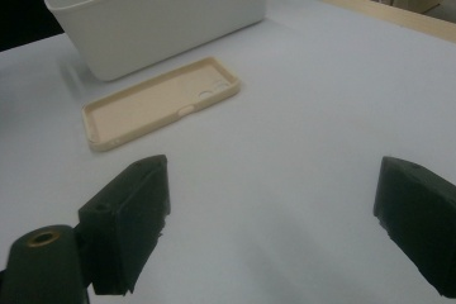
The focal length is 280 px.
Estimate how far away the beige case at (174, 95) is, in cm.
30.0
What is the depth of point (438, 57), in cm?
30.8
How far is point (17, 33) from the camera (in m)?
0.484
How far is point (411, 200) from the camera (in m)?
0.079
